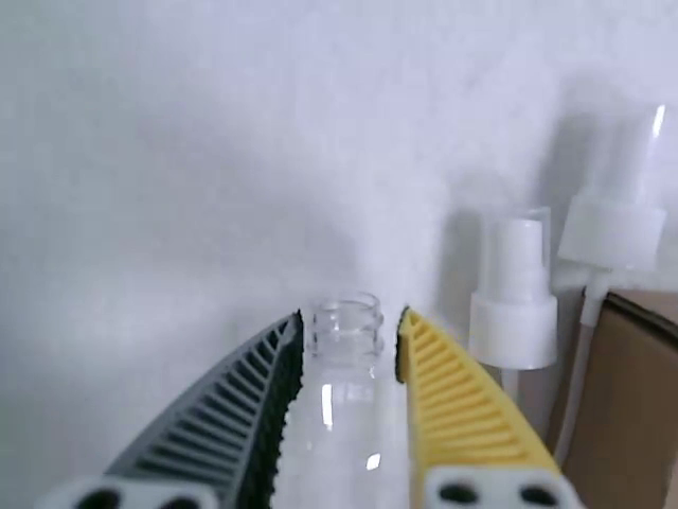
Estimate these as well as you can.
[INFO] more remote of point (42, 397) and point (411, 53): Point (42, 397).
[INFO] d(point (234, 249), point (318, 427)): 6.4 centimetres.
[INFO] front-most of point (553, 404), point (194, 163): Point (194, 163).
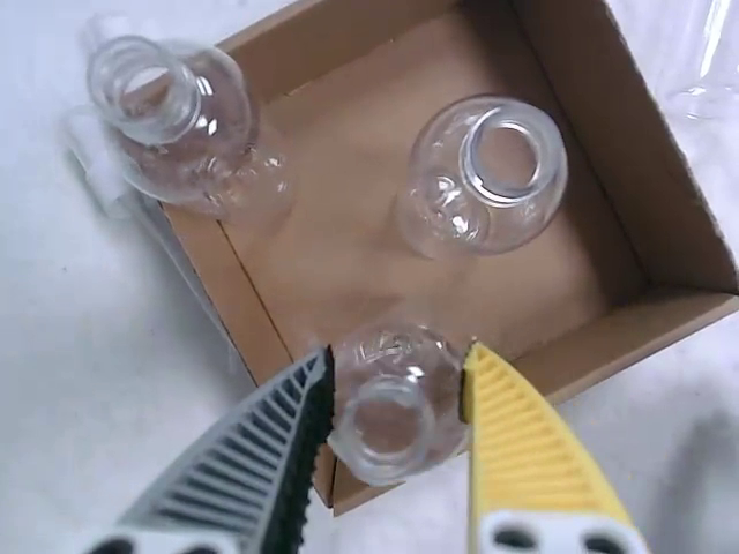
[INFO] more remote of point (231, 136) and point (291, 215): Point (291, 215).
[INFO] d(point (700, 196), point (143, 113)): 15.8 centimetres.
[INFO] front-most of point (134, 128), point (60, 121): Point (134, 128).
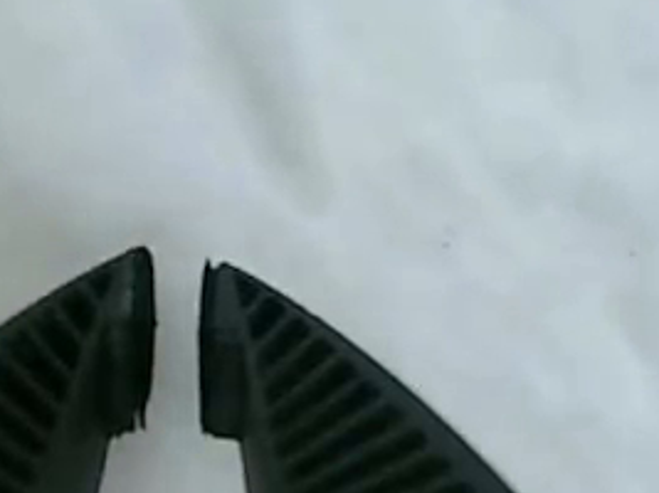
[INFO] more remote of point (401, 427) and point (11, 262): Point (11, 262).
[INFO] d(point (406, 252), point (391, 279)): 0.4 centimetres.
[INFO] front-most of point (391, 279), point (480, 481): Point (480, 481).
